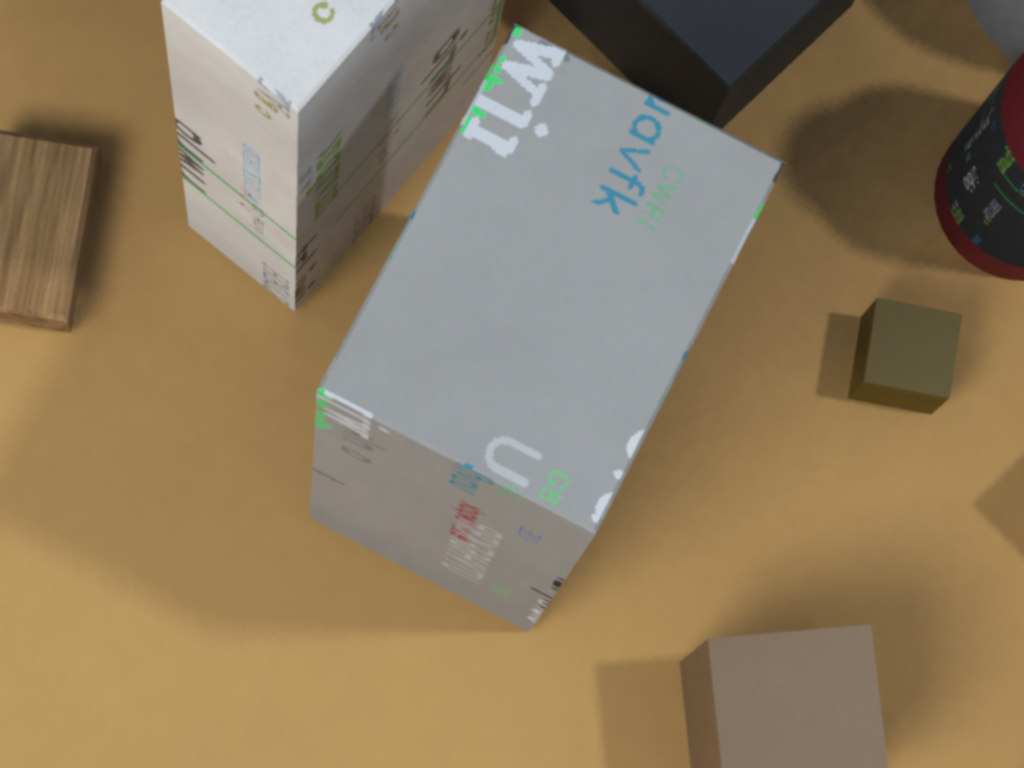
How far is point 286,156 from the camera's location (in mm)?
665

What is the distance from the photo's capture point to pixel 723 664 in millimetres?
744

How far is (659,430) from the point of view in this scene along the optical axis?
2.658ft

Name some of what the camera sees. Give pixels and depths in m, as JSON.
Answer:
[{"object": "box", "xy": [529, 326], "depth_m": 0.633}]

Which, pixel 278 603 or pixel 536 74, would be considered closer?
pixel 536 74

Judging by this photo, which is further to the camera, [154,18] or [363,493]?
[154,18]

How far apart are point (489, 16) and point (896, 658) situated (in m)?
0.204

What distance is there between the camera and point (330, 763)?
0.786 m

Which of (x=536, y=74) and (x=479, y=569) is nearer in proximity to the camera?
(x=536, y=74)

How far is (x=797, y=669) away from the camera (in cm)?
74.5

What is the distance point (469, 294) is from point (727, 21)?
0.562ft

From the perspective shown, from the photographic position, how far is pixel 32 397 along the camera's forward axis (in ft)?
2.623

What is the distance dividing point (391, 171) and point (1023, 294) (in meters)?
0.178

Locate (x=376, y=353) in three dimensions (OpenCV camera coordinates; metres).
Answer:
(-0.028, -0.006, 0.629)

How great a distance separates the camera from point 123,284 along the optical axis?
0.807 meters

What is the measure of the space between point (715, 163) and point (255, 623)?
0.216 m

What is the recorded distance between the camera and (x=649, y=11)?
0.774 m

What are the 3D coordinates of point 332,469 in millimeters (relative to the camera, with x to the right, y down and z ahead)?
(-42, 20, 709)
